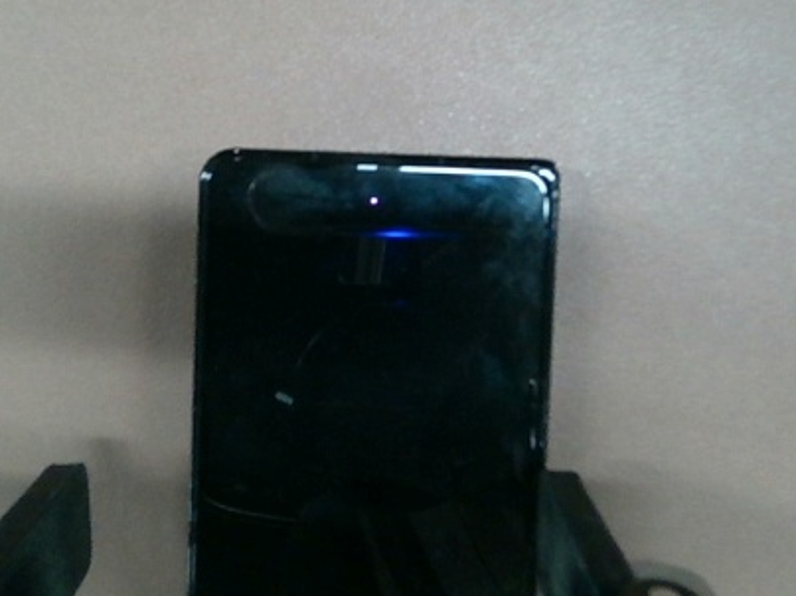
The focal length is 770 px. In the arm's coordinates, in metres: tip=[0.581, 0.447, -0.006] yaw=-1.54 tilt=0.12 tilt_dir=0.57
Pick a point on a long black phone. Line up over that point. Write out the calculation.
Long black phone: pixel (370, 413)
Spot straight below the gripper: (320, 486)
Offset right in the picture ~ 0.012 m
Offset up in the picture ~ 0.023 m
Picture right, in the arm's axes = (cos(yaw), sin(yaw)) = (cos(-1.54), sin(-1.54)) = (0.031, -1.000)
Picture up, in the arm's axes = (-sin(yaw), cos(yaw)) = (1.000, 0.031)
Move = offset right * picture right + offset up * picture up = 0.012 * (0.031, -1.000) + 0.023 * (1.000, 0.031) = (0.023, -0.011) m
Target = tip + move = (0.581, 0.447) + (0.023, -0.011) = (0.604, 0.436) m
Distance to move = sqrt(0.023**2 + (-0.011)**2) = 0.025 m
Lined up already (within 0.02 m)? 0.025 >= 0.02, so no
